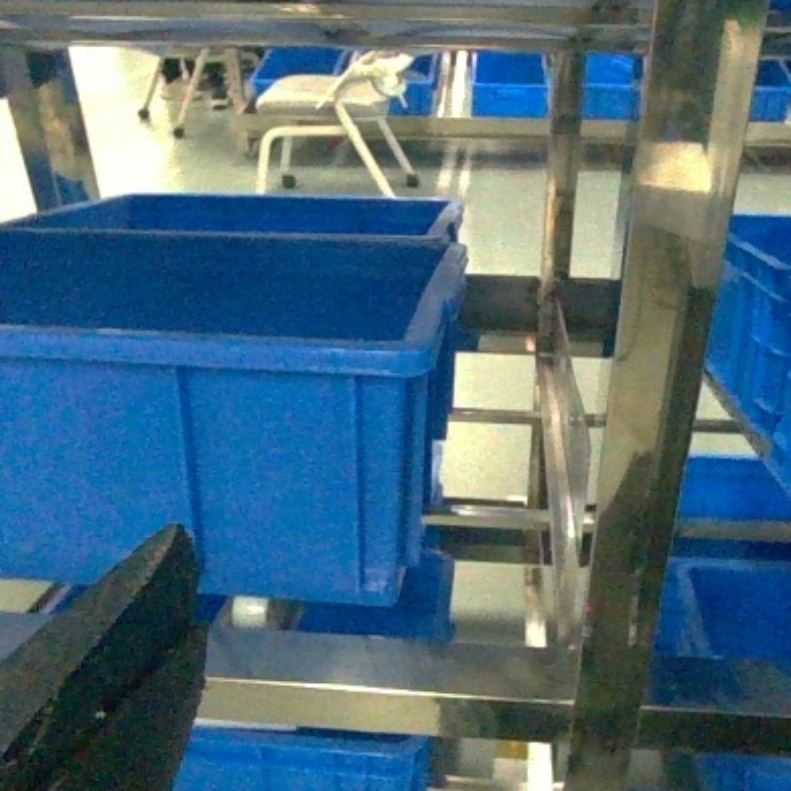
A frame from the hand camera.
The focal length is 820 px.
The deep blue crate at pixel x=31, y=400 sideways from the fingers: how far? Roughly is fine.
From here, 0.25 m left.
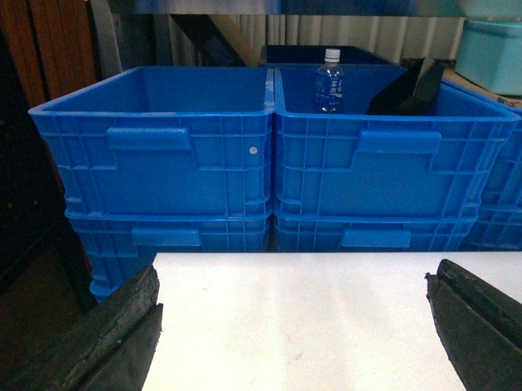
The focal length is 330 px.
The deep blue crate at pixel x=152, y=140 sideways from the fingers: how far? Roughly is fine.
From here, 0.15 m left.
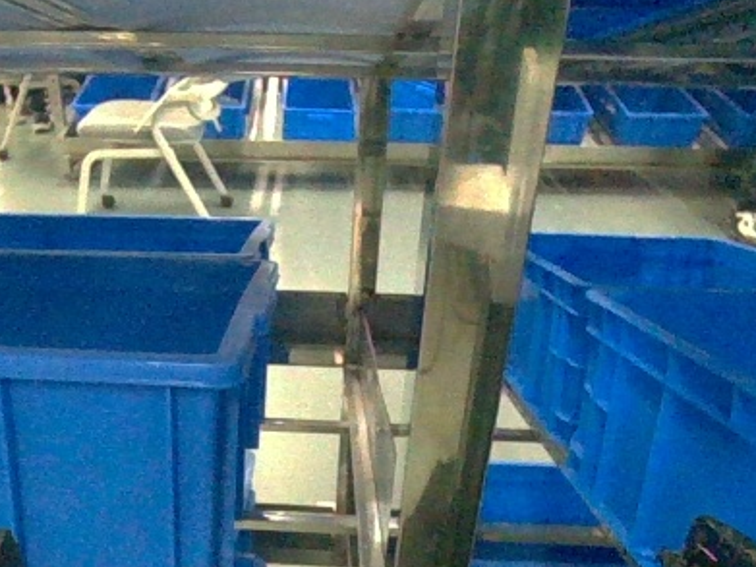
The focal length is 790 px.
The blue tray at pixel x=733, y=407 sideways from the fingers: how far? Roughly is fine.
From here, 0.25 m right.
